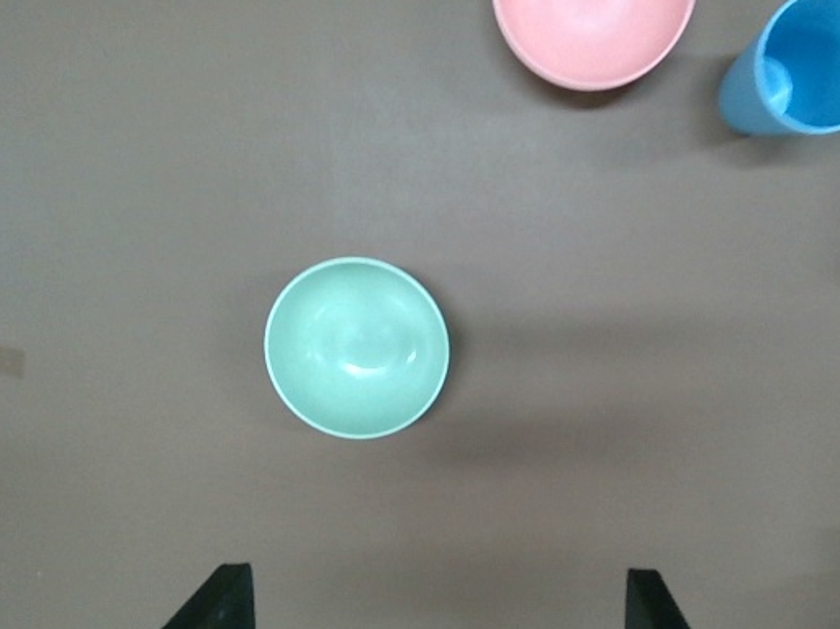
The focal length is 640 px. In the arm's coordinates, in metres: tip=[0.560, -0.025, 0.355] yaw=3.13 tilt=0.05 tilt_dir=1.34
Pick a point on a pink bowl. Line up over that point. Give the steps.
Pink bowl: pixel (590, 22)
Where the gripper would land: (474, 351)
Offset right in the picture ~ 0.087 m
Offset up in the picture ~ 0.244 m
Picture right, in the arm's axes = (cos(yaw), sin(yaw)) = (cos(3.13), sin(3.13)) = (-1.000, 0.012)
Picture up, in the arm's axes = (-sin(yaw), cos(yaw)) = (-0.012, -1.000)
Move = offset right * picture right + offset up * picture up = 0.087 * (-1.000, 0.012) + 0.244 * (-0.012, -1.000) = (-0.090, -0.243) m
Target = tip + move = (0.560, -0.025) + (-0.090, -0.243) = (0.470, -0.268) m
Distance to move = sqrt((-0.090)**2 + (-0.243)**2) = 0.259 m
Already lined up (within 0.02 m)? 0.259 >= 0.02, so no
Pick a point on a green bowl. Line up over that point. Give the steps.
Green bowl: pixel (357, 341)
Where the gripper would land: (474, 351)
Offset right in the picture ~ -0.093 m
Offset up in the picture ~ 0.010 m
Picture right, in the arm's axes = (cos(yaw), sin(yaw)) = (cos(3.13), sin(3.13)) = (-1.000, 0.012)
Picture up, in the arm's axes = (-sin(yaw), cos(yaw)) = (-0.012, -1.000)
Move = offset right * picture right + offset up * picture up = -0.093 * (-1.000, 0.012) + 0.010 * (-0.012, -1.000) = (0.093, -0.011) m
Target = tip + move = (0.560, -0.025) + (0.093, -0.011) = (0.653, -0.036) m
Distance to move = sqrt(0.093**2 + (-0.011)**2) = 0.094 m
Already lined up (within 0.02 m)? 0.094 >= 0.02, so no
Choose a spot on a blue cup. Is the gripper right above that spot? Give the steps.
Blue cup: pixel (819, 66)
Where the gripper would land: (474, 351)
Offset right in the picture ~ 0.240 m
Offset up in the picture ~ 0.205 m
Picture right, in the arm's axes = (cos(yaw), sin(yaw)) = (cos(3.13), sin(3.13)) = (-1.000, 0.012)
Picture up, in the arm's axes = (-sin(yaw), cos(yaw)) = (-0.012, -1.000)
Move = offset right * picture right + offset up * picture up = 0.240 * (-1.000, 0.012) + 0.205 * (-0.012, -1.000) = (-0.242, -0.202) m
Target = tip + move = (0.560, -0.025) + (-0.242, -0.202) = (0.318, -0.227) m
Distance to move = sqrt((-0.242)**2 + (-0.202)**2) = 0.315 m
Lined up (within 0.02 m)? 0.315 >= 0.02, so no
